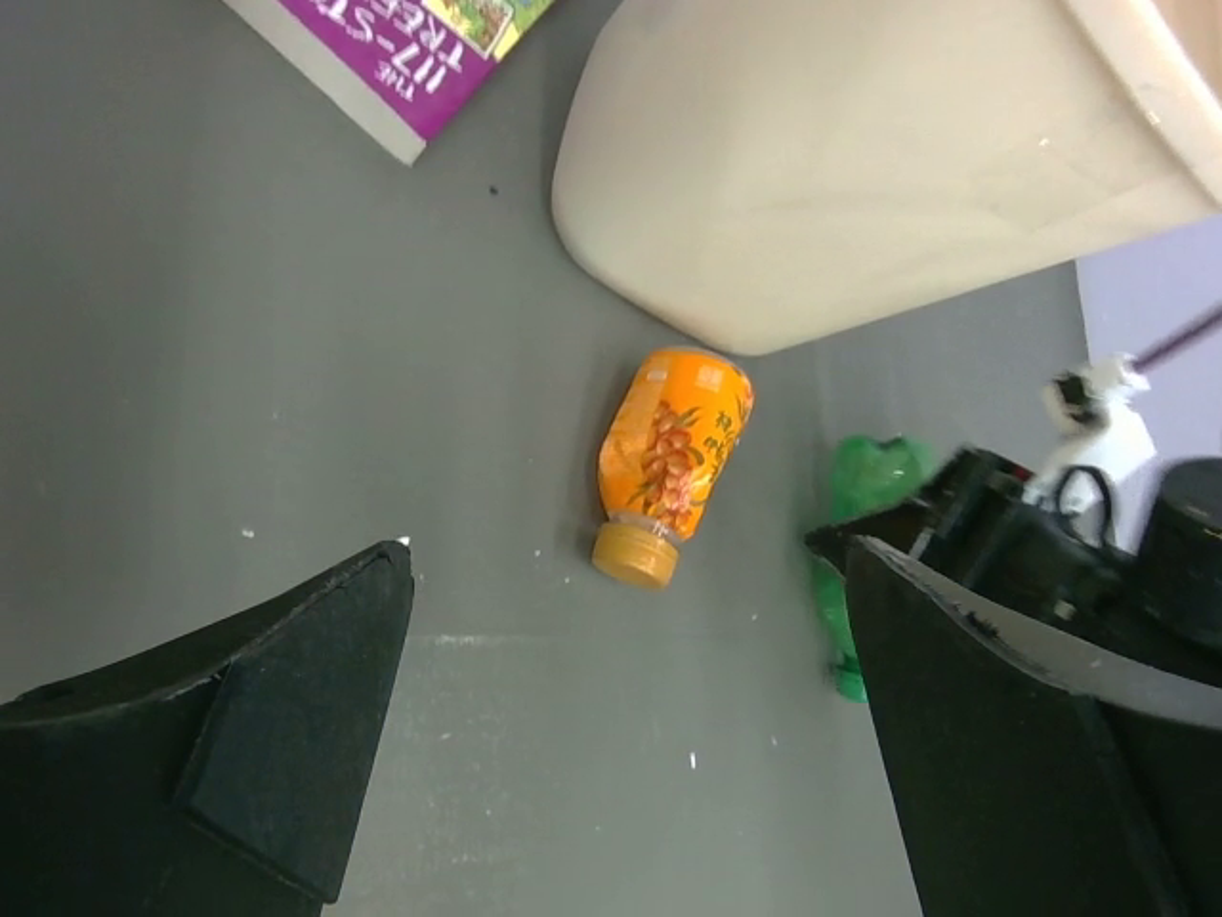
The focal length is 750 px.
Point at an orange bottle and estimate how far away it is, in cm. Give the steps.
Pixel: (676, 428)
Opposite edges: (607, 573), (712, 354)
Size in the image = sqrt((712 - 607)**2 + (573 - 354)**2) = 243 px
Actual size ~ 12.0 cm
Distance = focal length * actual size / size in the image = 750 * 12.0 / 243 = 37.0 cm
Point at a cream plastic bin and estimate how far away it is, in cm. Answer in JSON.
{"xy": [787, 172], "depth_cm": 30.2}
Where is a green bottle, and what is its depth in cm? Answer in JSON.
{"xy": [875, 472], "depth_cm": 44.6}
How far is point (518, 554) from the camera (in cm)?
36.0
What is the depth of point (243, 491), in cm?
29.5
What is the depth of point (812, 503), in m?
0.488
